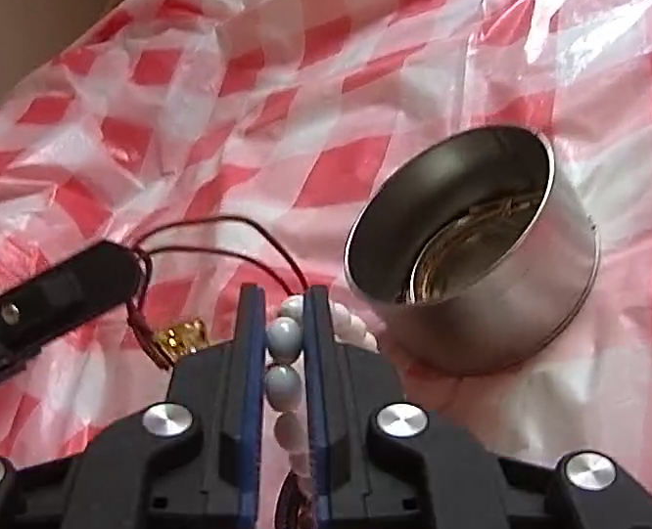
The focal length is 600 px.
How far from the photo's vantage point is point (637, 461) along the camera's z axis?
0.163m

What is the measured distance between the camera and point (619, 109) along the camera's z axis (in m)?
0.260

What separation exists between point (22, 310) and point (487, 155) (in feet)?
0.667

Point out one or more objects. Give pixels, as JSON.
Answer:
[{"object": "pale bead bracelet", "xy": [282, 383]}, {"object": "thin red cord necklace", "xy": [223, 232]}, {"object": "gold pendant", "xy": [181, 336]}]

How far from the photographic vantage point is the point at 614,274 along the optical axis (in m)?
0.213

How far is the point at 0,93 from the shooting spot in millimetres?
932

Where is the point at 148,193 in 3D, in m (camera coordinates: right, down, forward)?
(-0.179, -0.070, 0.590)

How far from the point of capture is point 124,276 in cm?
16.9

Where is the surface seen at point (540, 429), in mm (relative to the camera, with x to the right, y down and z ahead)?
(74, 59, 194)

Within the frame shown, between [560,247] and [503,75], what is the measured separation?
163 mm

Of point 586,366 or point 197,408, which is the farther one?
point 586,366

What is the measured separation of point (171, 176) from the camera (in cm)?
59.7

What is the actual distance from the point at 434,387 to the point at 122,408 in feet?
0.656

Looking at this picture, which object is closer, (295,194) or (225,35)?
(295,194)

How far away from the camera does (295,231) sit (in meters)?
0.354

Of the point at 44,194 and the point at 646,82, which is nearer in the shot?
the point at 646,82

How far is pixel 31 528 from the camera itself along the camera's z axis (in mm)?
68

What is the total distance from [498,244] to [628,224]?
6.1 centimetres
